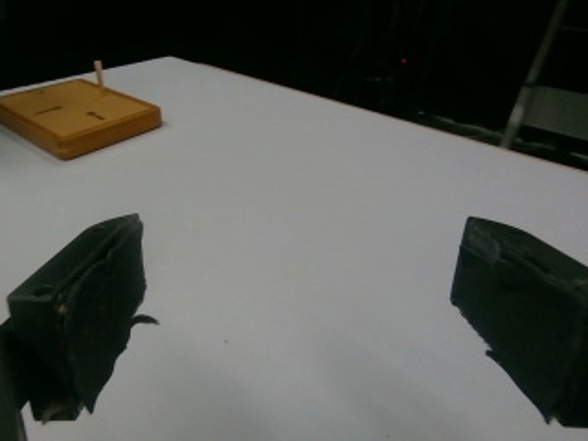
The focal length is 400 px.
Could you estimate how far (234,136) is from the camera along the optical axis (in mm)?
428

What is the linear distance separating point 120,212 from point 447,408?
24.9 centimetres

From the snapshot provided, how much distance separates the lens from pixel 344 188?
350 mm

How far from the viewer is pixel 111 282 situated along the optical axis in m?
0.075

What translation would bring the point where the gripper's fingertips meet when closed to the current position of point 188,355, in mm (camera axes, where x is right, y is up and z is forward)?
(-52, -62, 86)

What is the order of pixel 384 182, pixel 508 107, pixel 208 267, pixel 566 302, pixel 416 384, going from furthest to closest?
pixel 508 107 > pixel 384 182 > pixel 208 267 > pixel 416 384 > pixel 566 302

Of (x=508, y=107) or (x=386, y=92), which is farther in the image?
(x=386, y=92)

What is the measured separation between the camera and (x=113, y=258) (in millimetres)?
76

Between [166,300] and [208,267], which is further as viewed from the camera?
[208,267]

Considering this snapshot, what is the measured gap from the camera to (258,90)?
0.567 m

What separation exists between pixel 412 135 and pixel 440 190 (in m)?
0.121

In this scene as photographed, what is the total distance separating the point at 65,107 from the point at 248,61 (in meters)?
1.438

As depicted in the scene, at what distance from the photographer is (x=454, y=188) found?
362mm

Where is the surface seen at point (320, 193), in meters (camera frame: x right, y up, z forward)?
(0.022, 0.022, 0.340)

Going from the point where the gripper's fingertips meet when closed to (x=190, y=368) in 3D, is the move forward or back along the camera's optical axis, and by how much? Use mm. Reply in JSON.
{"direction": "forward", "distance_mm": 80}

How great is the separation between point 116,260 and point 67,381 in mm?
24

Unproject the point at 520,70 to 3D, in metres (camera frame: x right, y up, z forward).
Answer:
(0.862, 0.573, 1.598)

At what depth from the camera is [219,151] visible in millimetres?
395

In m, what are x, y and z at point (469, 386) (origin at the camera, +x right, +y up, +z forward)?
(0.084, -0.080, 0.199)

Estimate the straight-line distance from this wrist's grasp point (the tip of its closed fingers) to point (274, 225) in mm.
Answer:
186

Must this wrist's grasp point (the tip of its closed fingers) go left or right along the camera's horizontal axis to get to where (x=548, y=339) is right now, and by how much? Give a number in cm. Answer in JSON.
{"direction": "right", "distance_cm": 4.3}

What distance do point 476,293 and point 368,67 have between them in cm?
179.9

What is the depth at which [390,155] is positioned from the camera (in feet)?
1.351

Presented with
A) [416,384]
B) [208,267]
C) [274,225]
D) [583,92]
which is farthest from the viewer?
[583,92]

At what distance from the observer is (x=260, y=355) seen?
0.203 metres

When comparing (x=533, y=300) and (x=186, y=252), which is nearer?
(x=533, y=300)
